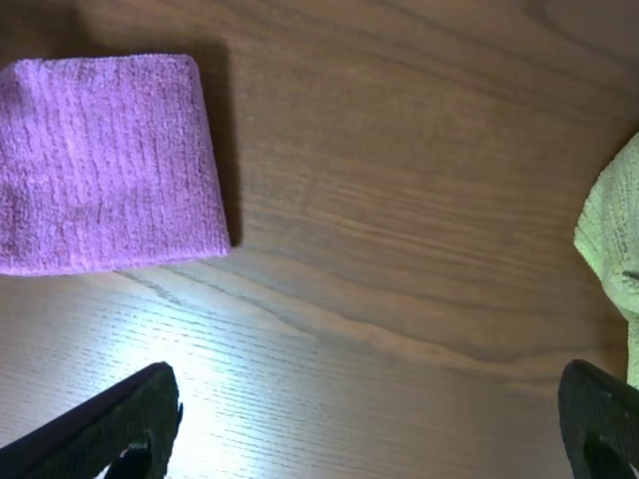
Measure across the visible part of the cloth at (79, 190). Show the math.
Physical span ~ 12.5 cm
Opposite edges: (64, 60), (89, 271)
Span in pixels = sqrt((89 - 64)**2 + (271 - 60)**2) = 212 px
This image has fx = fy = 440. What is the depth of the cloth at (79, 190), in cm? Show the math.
Depth = focal length * physical span / span in pixels = 440 * 12.5 / 212 = 25.9 cm
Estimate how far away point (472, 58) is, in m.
0.289
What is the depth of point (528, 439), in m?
0.316
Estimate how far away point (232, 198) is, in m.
0.298
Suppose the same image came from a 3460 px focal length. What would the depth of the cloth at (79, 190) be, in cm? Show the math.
Depth = focal length * physical span / span in pixels = 3460 * 12.5 / 212 = 204.0 cm
